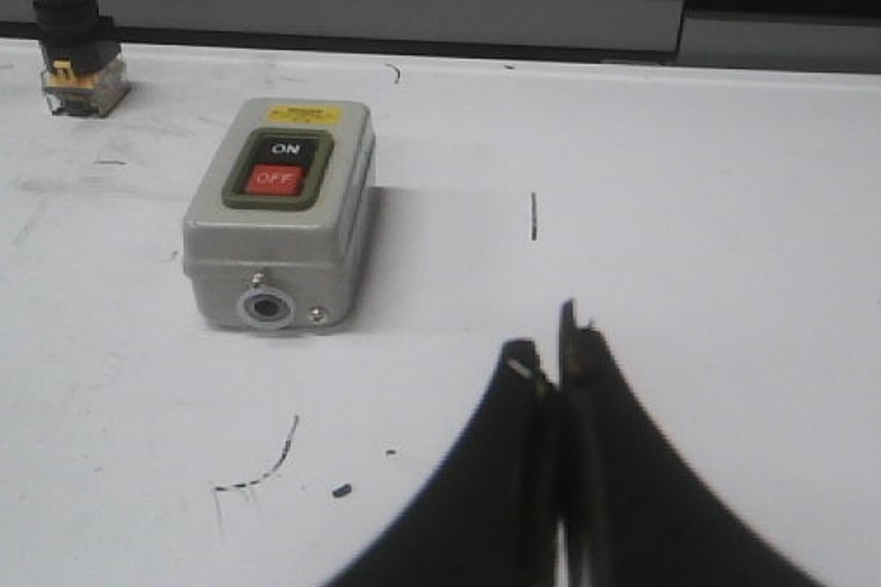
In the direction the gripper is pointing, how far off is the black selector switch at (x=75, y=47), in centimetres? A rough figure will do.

Approximately 32 centimetres

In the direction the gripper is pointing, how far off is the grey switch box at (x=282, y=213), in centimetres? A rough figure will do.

Approximately 18 centimetres

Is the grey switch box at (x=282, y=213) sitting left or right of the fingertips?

Left

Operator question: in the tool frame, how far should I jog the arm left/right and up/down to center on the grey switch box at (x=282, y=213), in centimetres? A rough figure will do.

10 centimetres to the left, 5 centimetres down

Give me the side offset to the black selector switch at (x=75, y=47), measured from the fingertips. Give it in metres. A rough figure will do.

0.24 metres to the left

